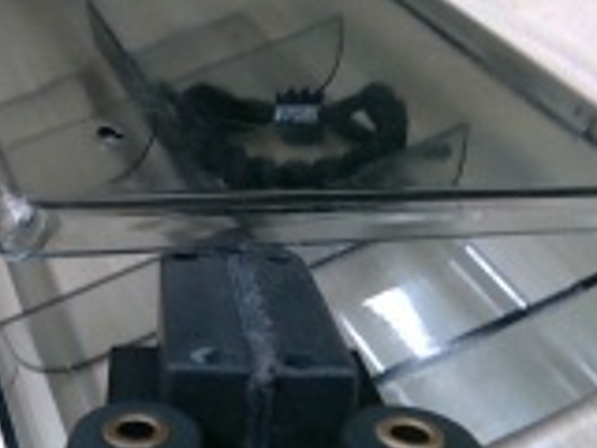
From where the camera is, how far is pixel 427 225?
0.118 m

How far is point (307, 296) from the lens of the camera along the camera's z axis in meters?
0.091

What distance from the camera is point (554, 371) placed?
163mm

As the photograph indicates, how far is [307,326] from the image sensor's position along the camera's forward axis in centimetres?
8.4

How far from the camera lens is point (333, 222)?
0.108 m

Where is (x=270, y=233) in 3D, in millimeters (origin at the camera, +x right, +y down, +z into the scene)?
(-4, 1, 106)

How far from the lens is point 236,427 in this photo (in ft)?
0.250

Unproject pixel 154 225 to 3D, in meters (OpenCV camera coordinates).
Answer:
(-0.017, 0.000, 0.096)

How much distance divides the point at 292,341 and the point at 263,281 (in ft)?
0.045

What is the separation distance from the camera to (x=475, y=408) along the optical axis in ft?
0.518

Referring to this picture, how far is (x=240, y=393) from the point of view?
0.076m

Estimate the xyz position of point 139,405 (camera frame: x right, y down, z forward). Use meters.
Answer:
(-0.014, 0.016, 0.072)

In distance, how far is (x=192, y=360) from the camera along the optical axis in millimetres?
76
